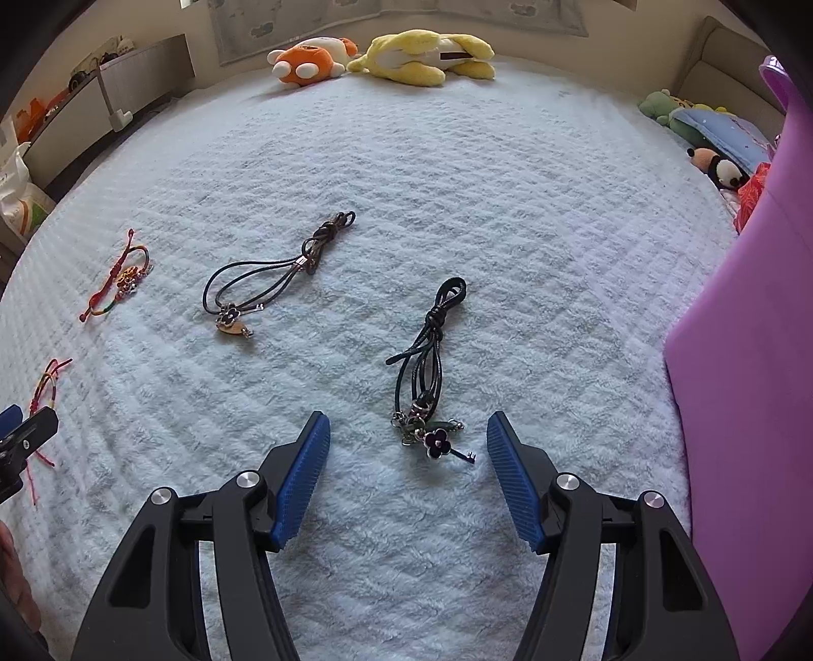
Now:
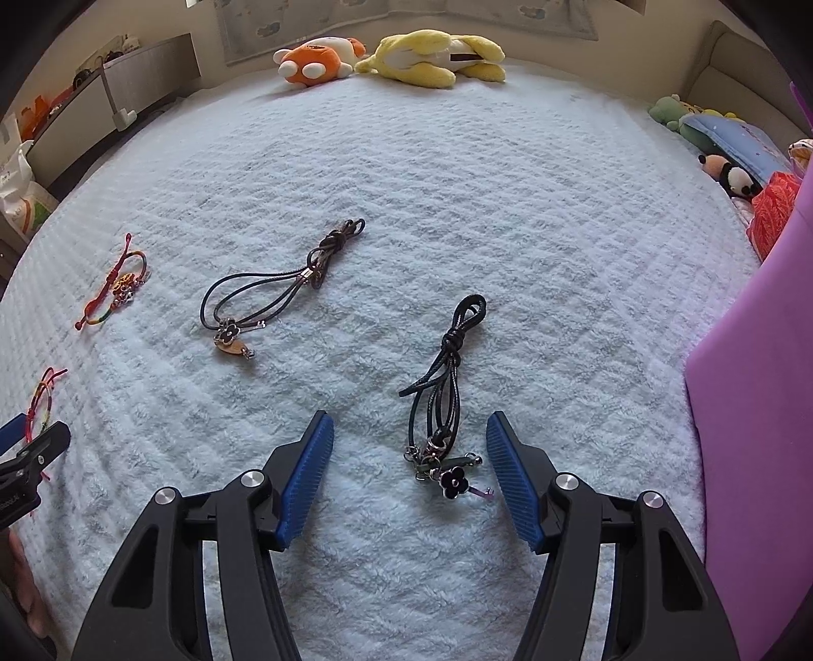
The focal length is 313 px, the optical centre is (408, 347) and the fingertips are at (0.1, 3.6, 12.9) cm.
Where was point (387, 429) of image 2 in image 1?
[375, 397]
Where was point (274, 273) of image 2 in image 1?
[271, 261]
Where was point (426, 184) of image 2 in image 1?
[413, 179]
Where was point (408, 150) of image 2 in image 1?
[397, 147]
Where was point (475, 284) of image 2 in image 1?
[457, 269]
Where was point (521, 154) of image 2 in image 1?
[506, 149]
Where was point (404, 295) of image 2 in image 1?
[391, 279]
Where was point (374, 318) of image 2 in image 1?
[364, 299]
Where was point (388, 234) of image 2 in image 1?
[377, 225]
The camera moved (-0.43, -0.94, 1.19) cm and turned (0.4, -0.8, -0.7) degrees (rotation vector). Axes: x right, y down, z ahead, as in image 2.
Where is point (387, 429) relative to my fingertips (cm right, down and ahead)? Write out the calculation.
In image 1: (375, 397)
Lens distortion: small
Corrected for the turn = (375, 397) rotated by (-0.4, 0.8, 0.7) degrees = (379, 399)
Shift in y = 399 - 429 = -30 px
Pixels from centre = 399 - 347 = 52 px
Depth = (focal length × move down - pixels from centre × move ahead) / shift = (313 × (-0.94) - 52 × 1.19) / (-30) = (-294.22 - 61.88) / (-30) = -356.1 / (-30) = 11.9 cm
Right of the camera = (x - centre x) × depth / focal length = (387 - 408) × 11.9 / 313 = -0.8 cm
Down from the camera = (y - centre y) × depth / focal length = (429 - 347) × 11.9 / 313 = 3.1 cm
Offset = (right, down, depth) - fingertips = (-0.8, 3.1, 11.9) - (0.1, 3.6, 12.9) = (-0.9, -0.5, -1.0) cm
Would closing now pinch that exact spot? yes
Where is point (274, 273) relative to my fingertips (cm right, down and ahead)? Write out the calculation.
In image 1: (271, 261)
Lens distortion: too large to triangulate
Depth ≈ 15.0 cm
Right of the camera ≈ -7.0 cm
Down from the camera ≈ -3.9 cm
Offset = (right, down, depth) - fingertips = (-7.0, -3.9, 15.0) - (0.1, 3.6, 12.9) = (-7.1, -7.5, 2.1) cm
Would closing now pinch that exact spot? no
